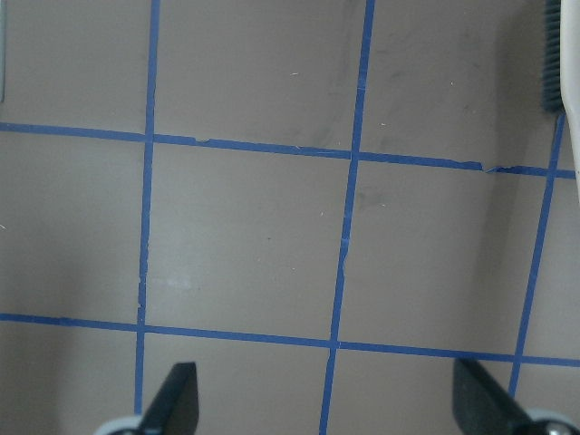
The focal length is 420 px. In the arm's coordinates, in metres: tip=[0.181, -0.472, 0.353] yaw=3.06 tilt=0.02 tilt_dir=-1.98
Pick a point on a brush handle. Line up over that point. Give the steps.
Brush handle: pixel (566, 86)
Going straight down, the gripper lands at: (302, 242)
Offset right in the picture ≈ 0.278 m
Offset up in the picture ≈ 0.165 m
Picture right, in the arm's axes = (cos(yaw), sin(yaw)) = (cos(3.06), sin(3.06)) = (-0.997, 0.082)
Picture up, in the arm's axes = (-sin(yaw), cos(yaw)) = (-0.082, -0.997)
Move = offset right × picture right + offset up × picture up = 0.278 × (-0.997, 0.082) + 0.165 × (-0.082, -0.997) = (-0.291, -0.142) m
New position = tip + move = (0.181, -0.472) + (-0.291, -0.142) = (-0.110, -0.614) m
Length of the move = √((-0.291)² + (-0.142)²) = 0.324 m
Lined up before the move (within 0.02 m)? 0.324 ≥ 0.02, so no
